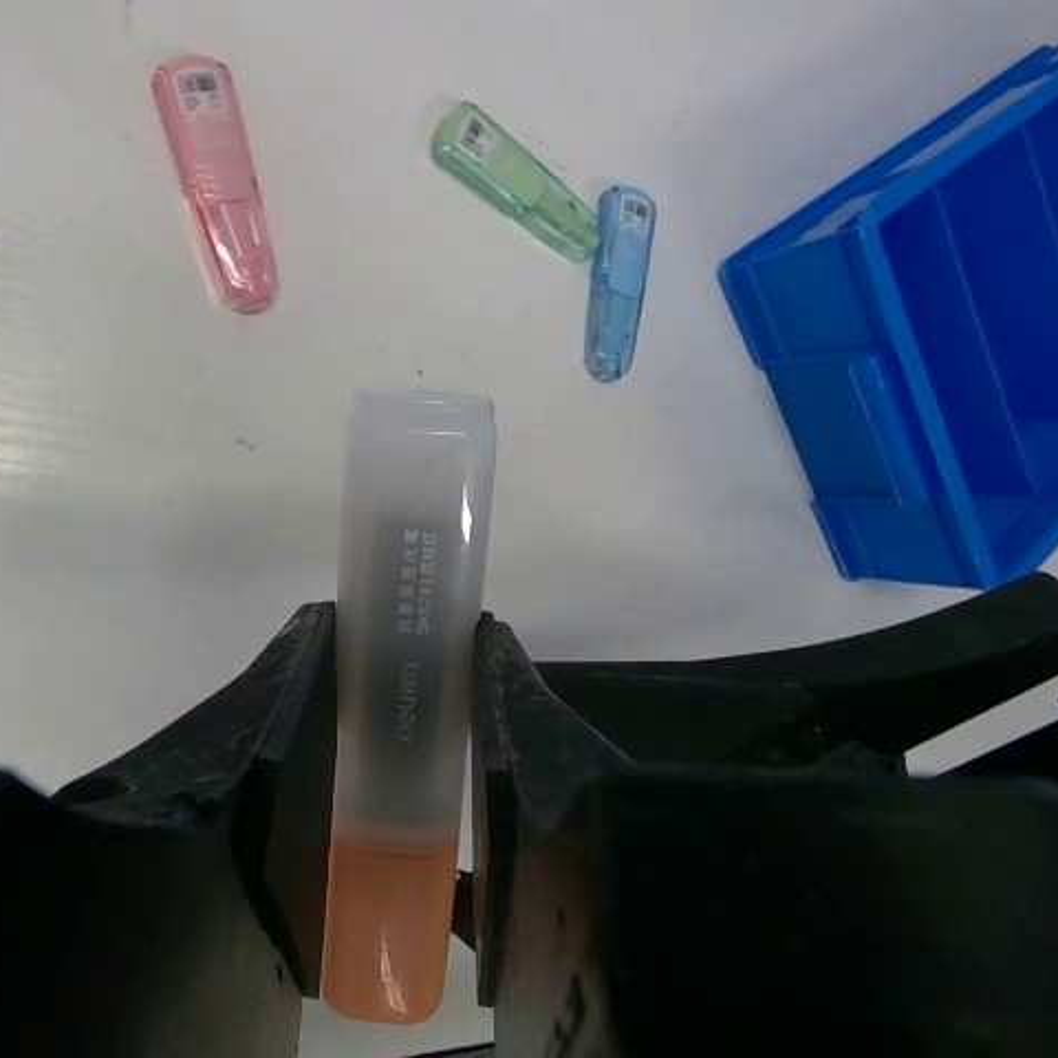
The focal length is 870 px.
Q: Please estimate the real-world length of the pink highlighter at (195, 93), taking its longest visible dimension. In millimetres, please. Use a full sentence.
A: In the real world, the longest dimension of the pink highlighter at (195, 93) is about 85 mm.
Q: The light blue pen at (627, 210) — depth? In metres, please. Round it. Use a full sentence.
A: The camera is separated from the light blue pen at (627, 210) by 0.38 m.
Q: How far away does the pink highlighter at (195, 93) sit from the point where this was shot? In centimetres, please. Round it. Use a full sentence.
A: The pink highlighter at (195, 93) lies at roughly 29 cm from the camera.
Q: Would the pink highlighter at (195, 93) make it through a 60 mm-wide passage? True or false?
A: true
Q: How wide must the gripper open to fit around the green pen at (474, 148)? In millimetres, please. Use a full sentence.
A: The estimated width of the green pen at (474, 148) is 26 mm.
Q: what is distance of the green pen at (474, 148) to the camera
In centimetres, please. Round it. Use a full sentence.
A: From the lens, the green pen at (474, 148) is about 34 cm away.
